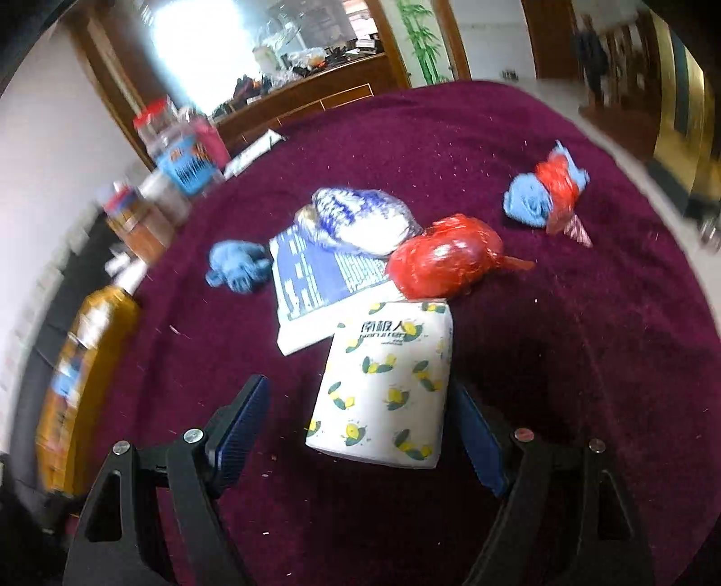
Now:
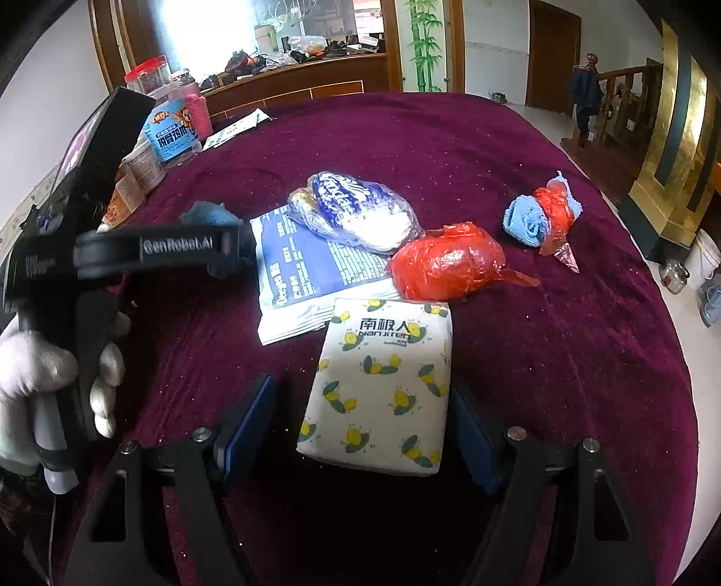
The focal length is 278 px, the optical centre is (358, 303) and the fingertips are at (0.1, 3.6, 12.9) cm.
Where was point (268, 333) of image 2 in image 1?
[287, 344]
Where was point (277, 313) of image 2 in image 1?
[292, 325]
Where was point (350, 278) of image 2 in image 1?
[354, 285]
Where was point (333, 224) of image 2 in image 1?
[334, 237]
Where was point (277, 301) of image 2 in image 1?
[291, 314]
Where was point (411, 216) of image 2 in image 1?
[407, 217]
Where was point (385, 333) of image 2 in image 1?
[382, 334]
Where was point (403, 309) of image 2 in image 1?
[401, 309]
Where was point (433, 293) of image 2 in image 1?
[426, 290]
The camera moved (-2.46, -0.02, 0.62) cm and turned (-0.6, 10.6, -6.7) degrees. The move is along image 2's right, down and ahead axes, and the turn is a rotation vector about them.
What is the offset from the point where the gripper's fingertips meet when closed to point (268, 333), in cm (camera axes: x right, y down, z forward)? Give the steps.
Same point in image 1: (287, 344)
Lens distortion: small
Corrected for the turn = (287, 344) rotated by (0.6, -10.6, 6.7) degrees = (224, 331)
Parallax in x = 224 - 268 = -44 px
Pixels from centre = 224 - 358 = -134 px
Depth = (focal length × move right - pixels from centre × move ahead) / parallax = (278 × (-2.46) - (-134) × 0.62) / (-44) = (-683.88 - (-83.08)) / (-44) = -600.8 / (-44) = 13.7 cm
Right of the camera ≈ -4.6 cm
Down from the camera ≈ 1.5 cm
Offset = (right, down, depth) - fingertips = (-4.6, 1.5, 13.7) - (0.1, 3.6, 12.9) = (-4.7, -2.1, 0.8) cm
Between the fingers? no
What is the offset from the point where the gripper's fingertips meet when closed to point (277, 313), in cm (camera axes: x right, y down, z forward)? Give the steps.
Same point in image 1: (292, 325)
Lens distortion: small
Corrected for the turn = (292, 325) rotated by (0.6, -10.6, 6.7) degrees = (233, 312)
Parallax in x = 233 - 277 = -44 px
Pixels from centre = 233 - 358 = -125 px
Depth = (focal length × move right - pixels from centre × move ahead) / parallax = (278 × (-2.46) - (-125) × 0.62) / (-44) = (-683.88 - (-77.5)) / (-44) = -606.38 / (-44) = 13.8 cm
Right of the camera = (x - centre x) × depth / focal length = (277 - 358) × 13.8 / 278 = -4.0 cm
Down from the camera = (y - centre y) × depth / focal length = (313 - 303) × 13.8 / 278 = 0.5 cm
Offset = (right, down, depth) - fingertips = (-4.0, 0.5, 13.8) - (0.1, 3.6, 12.9) = (-4.1, -3.1, 0.9) cm
Between the fingers? no
